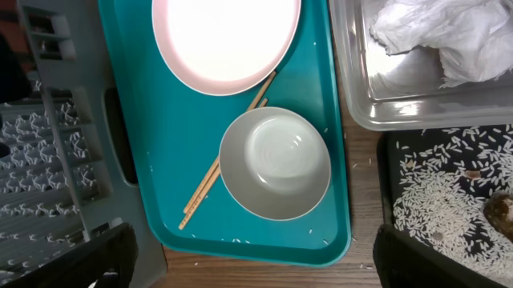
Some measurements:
Is the pink plate at (223, 38) within a radius of 12 centimetres around the gripper fingertips? (Y/N) -> N
tcp to the chopstick at (255, 101) along the approach axis, how far
Roughly is fine. Spell it out. -> twenty-two centimetres
my fingertips and the grey-white bowl at (275, 164), less than 50 centimetres apart? (Y/N) -> Y
